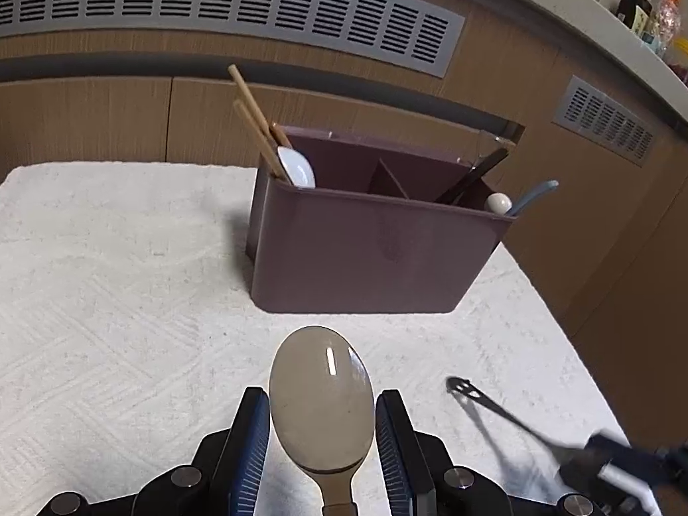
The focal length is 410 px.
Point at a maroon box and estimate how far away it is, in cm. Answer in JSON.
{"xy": [364, 242], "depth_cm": 25.7}
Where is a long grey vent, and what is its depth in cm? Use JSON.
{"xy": [589, 113], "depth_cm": 46.7}
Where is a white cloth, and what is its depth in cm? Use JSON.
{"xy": [99, 332], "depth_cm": 23.8}
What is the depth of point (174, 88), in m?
0.36
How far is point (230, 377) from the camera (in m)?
0.24
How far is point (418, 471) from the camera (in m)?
0.08
